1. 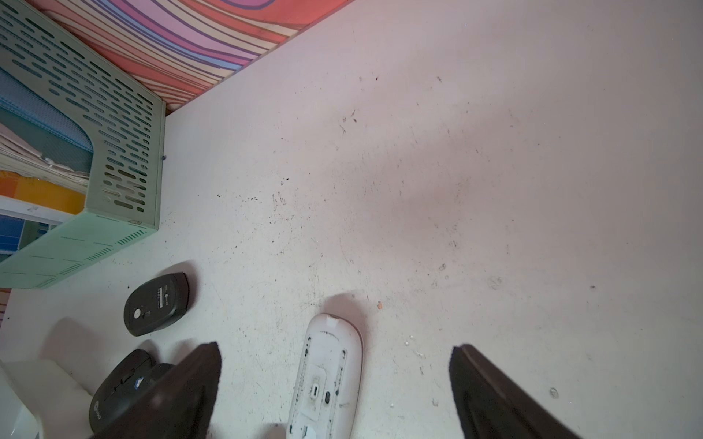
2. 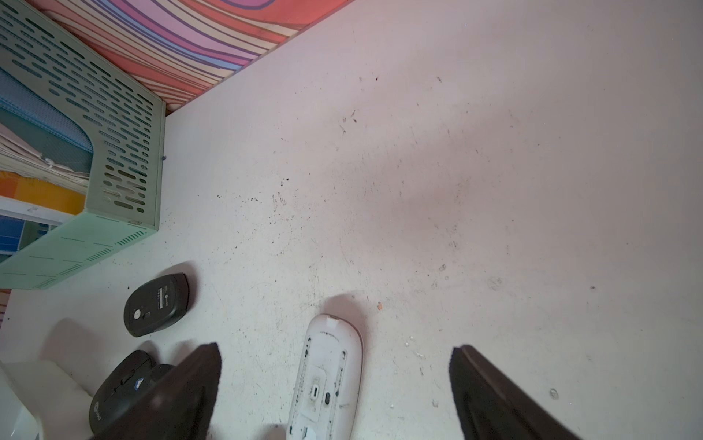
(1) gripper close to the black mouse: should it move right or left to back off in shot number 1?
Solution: right
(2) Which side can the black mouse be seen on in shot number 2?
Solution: left
